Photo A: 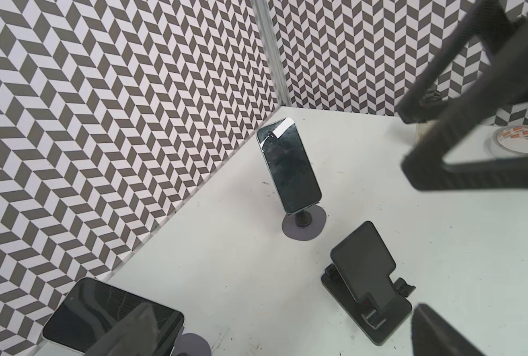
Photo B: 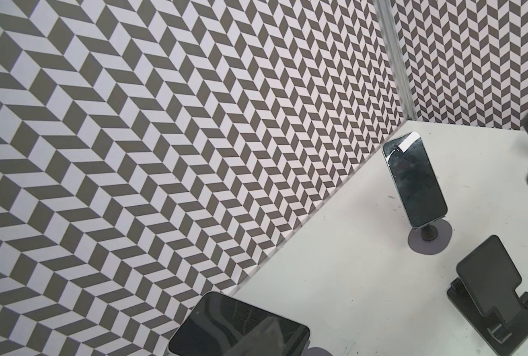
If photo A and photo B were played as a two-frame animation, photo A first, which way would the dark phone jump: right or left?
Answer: right
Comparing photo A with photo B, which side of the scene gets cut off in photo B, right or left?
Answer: right
